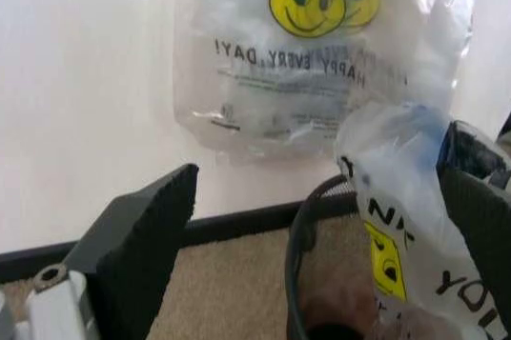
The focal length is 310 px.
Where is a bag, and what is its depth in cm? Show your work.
Location: (293, 34)
Opposite edges: (174, 50), (465, 50)
Span in the image = 465 - 174 = 291 px
Actual span ≈ 33.9 cm
Depth = focal length × actual span / span in the image = 310 × 33.9 / 291 = 36.1 cm
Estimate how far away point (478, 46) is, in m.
0.567
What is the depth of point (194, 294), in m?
0.549
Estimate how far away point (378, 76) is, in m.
0.417
